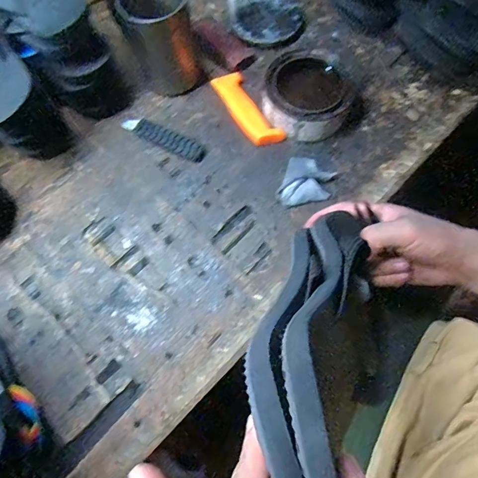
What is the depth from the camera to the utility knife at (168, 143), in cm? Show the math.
Opposite edges: (123, 121), (205, 155)
Actual span parallel to the image plane ≈ 10.8 cm
Span in pixels = sqrt((205 - 123)^2 + (155 - 121)^2) = 89 px
Focal length ≈ 400 px
Depth = focal length * actual span / span in pixels = 400 * 10.8 / 89 = 48.5 cm
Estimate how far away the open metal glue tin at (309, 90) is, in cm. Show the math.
Opposite edges: (261, 96), (356, 96)
Actual span parallel to the image plane ≈ 11.6 cm
Span in pixels = 356 - 261 = 95 px
Depth = focal length * actual span / span in pixels = 400 * 11.6 / 95 = 48.8 cm
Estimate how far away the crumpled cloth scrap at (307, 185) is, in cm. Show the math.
Opposite edges: (277, 195), (331, 195)
Actual span parallel to the image plane ≈ 6.2 cm
Span in pixels = 331 - 277 = 54 px
Depth = focal length * actual span / span in pixels = 400 * 6.2 / 54 = 45.9 cm
